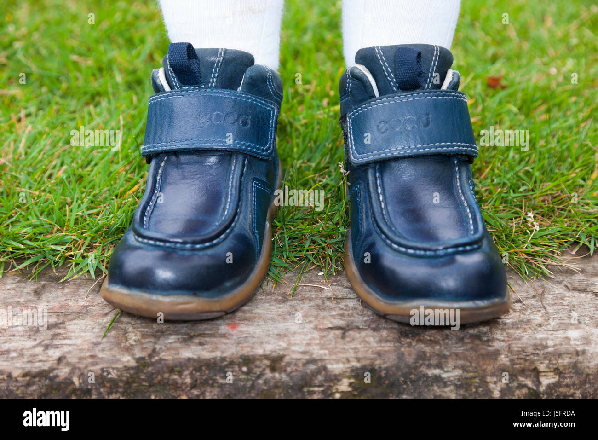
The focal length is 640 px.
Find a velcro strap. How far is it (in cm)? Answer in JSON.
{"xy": [210, 122], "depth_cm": 31.2}
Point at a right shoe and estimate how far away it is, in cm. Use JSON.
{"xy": [414, 190], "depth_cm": 30.6}
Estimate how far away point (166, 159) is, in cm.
32.1
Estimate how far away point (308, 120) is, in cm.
43.4
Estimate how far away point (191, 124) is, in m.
0.31
